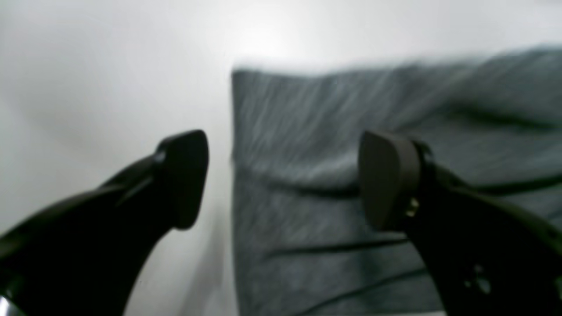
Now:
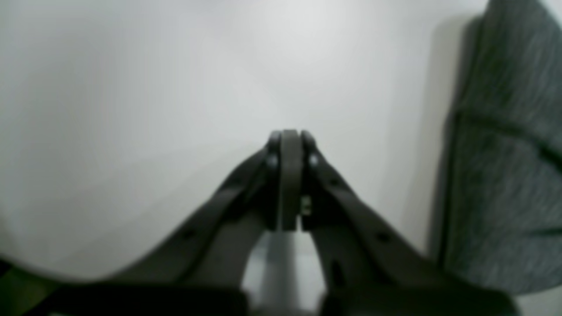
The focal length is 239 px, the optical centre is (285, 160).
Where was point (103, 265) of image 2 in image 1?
out of view
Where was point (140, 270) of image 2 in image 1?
on the gripper
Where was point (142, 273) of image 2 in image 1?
on the gripper
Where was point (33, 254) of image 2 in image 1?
out of view
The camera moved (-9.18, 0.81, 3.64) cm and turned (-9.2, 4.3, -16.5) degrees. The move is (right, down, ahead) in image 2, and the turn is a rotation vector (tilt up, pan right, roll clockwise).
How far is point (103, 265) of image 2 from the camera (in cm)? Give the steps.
Same point in image 1: out of view, so can't triangulate
Depth ≈ 11.9 cm
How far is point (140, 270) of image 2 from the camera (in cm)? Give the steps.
Same point in image 1: it moves with the camera, so can't triangulate
Depth ≈ 5.1 cm
